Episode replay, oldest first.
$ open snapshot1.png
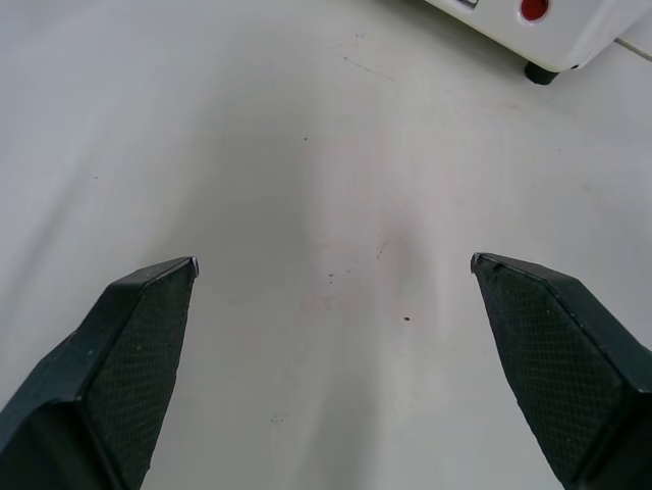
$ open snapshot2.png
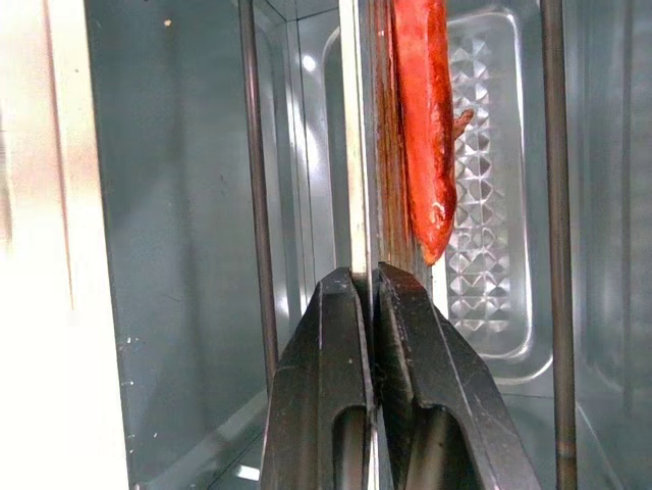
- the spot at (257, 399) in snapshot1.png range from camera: 121 mm
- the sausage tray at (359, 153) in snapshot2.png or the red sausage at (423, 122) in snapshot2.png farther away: The red sausage
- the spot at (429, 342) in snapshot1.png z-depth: 137 mm
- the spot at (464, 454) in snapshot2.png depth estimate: 57 mm
